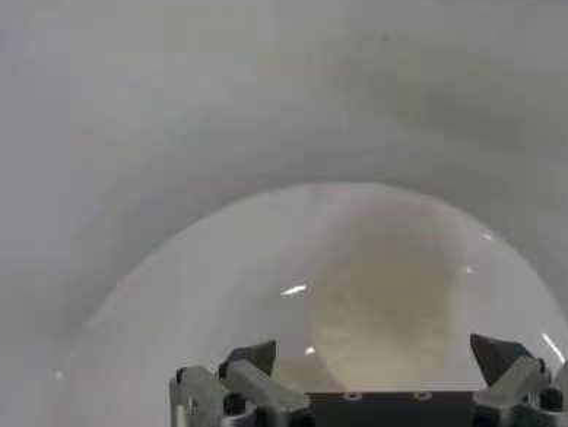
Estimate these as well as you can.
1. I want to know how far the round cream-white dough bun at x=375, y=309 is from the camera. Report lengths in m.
0.279
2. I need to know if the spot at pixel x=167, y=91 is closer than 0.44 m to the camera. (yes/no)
yes
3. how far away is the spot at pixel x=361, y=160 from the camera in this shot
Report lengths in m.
0.287
